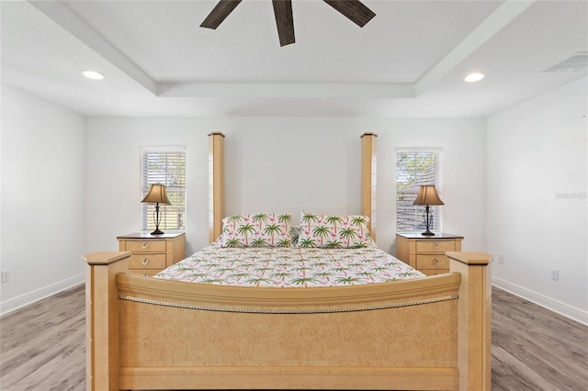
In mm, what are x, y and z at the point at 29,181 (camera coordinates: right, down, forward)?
(-2840, -153, 3078)

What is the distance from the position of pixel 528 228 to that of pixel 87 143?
554 cm

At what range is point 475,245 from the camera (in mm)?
3814

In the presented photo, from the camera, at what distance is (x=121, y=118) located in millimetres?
3840

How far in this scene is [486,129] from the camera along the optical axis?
3.85m

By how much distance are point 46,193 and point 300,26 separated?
3.34 metres

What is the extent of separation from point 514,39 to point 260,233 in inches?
105

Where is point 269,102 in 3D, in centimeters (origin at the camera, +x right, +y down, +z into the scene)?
(-28, -106, 325)

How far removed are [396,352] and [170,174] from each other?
11.4ft

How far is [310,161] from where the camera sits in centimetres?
380

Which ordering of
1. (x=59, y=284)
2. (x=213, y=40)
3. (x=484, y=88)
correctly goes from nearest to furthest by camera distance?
1. (x=213, y=40)
2. (x=484, y=88)
3. (x=59, y=284)

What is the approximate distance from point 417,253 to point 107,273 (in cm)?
308

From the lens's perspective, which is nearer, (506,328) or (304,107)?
(506,328)

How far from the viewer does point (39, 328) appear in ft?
7.93

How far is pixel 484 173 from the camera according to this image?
385 centimetres

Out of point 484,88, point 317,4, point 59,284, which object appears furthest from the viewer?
point 59,284

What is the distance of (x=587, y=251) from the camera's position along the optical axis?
260 cm

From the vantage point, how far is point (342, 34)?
2199 millimetres

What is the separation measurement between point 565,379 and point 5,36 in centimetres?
424

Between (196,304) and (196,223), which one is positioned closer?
(196,304)

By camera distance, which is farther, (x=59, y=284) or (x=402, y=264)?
(x=59, y=284)

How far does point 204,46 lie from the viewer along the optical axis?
2357 mm

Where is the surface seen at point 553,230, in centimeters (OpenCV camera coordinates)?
(264, 36, 291)
